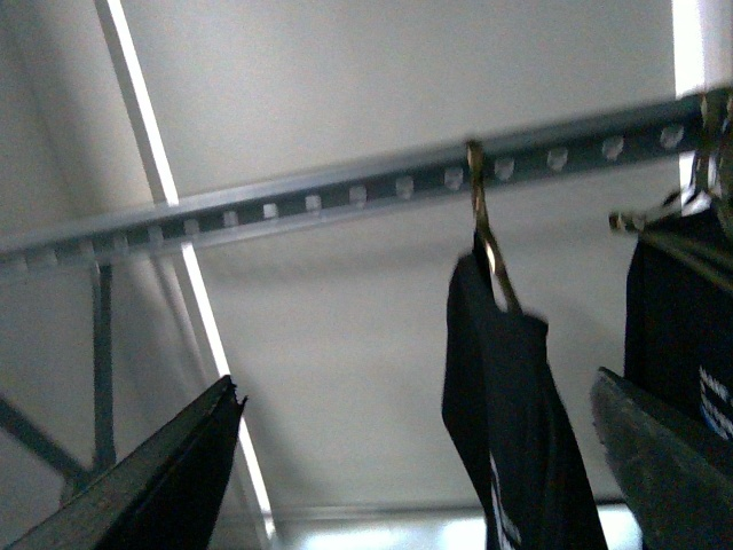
Estimate, in the real 3D scene, the distance from the rail at [345, 189] to the spot at [214, 458].
Answer: 43.2 centimetres.
Hey, which is nearer the camera, the rail at [345, 189] or the spot at [653, 323]?
Answer: The rail at [345, 189].
What distance is there between the spot at [416, 193] and the spot at [330, 205]?
Answer: 9.7 centimetres.
Please identify which of the spot at [214, 458] and the spot at [108, 242] is nearest the camera.
Answer: The spot at [214, 458].
distance from camera to the spot at [695, 519]?
Answer: 7.2 centimetres.
Let me know the depth of the spot at [685, 115].
Answer: 43.0 centimetres.
